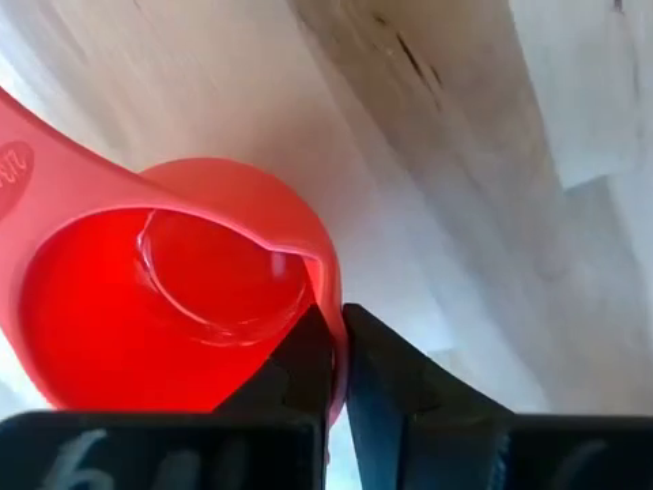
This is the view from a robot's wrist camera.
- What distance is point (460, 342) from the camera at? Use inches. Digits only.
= 6.3
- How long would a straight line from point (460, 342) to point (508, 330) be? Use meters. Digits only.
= 0.016
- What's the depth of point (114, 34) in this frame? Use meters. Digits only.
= 0.118
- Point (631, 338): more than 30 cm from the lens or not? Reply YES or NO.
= NO
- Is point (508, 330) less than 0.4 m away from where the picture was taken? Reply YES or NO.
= YES
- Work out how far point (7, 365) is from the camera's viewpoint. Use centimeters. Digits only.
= 21.7
